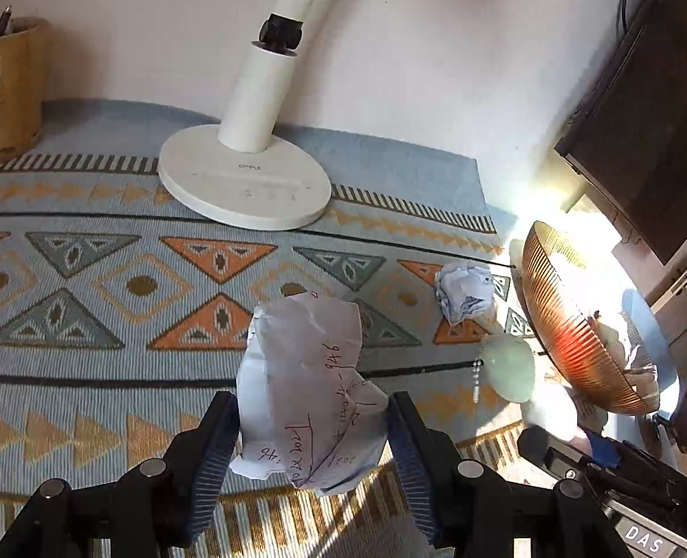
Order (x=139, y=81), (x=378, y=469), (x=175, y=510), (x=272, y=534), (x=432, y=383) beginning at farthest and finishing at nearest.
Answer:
(x=139, y=81) → (x=432, y=383) → (x=378, y=469) → (x=272, y=534) → (x=175, y=510)

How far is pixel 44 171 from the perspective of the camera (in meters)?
0.210

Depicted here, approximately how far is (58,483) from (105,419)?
0.092m

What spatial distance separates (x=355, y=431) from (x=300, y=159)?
0.294m

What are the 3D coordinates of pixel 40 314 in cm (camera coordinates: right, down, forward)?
(-16.6, 1.6, 14.4)

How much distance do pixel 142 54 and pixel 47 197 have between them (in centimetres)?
18.0

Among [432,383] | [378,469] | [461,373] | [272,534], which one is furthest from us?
[461,373]

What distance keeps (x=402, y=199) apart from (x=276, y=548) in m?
0.377

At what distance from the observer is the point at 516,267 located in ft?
1.477

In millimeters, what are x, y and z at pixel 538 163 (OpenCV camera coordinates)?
(345, -206, 538)

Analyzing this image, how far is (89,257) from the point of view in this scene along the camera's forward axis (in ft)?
0.601

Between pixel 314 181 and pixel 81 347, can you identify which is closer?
pixel 81 347

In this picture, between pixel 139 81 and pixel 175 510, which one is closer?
pixel 175 510

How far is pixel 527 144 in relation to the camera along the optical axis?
1.641ft

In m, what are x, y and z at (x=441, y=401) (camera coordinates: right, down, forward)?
(0.070, 0.083, 0.232)

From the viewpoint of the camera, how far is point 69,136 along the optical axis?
0.815 ft

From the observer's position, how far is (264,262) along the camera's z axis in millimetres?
248

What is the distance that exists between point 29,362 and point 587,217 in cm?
84.4

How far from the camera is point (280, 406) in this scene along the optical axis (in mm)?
97

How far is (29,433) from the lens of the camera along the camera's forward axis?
10.4 cm

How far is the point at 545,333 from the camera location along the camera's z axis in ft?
1.001

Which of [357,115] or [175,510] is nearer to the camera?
[175,510]

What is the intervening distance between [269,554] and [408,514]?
0.081 m
